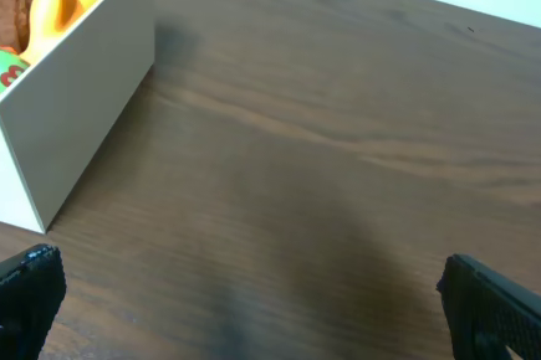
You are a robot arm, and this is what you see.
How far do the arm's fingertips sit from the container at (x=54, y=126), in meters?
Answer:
0.167
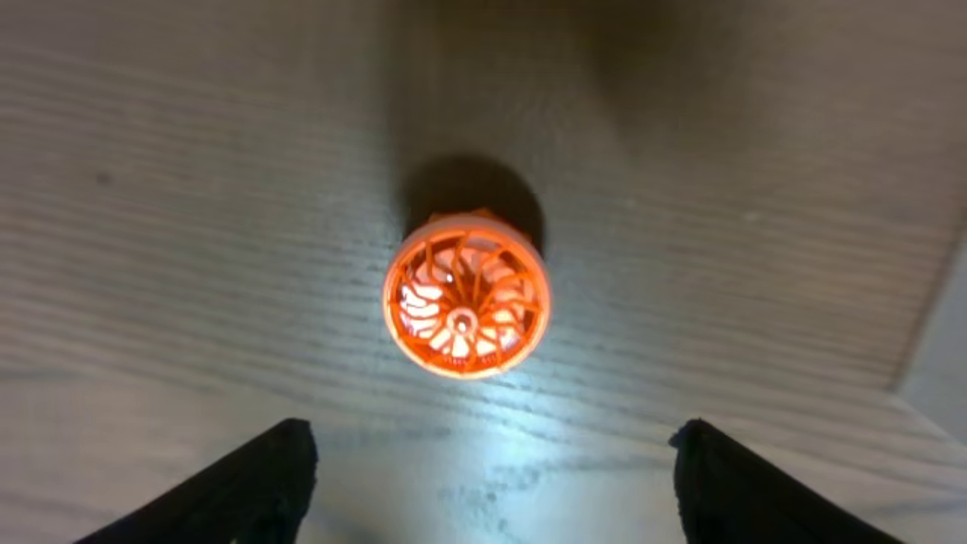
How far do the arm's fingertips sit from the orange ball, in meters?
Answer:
0.055
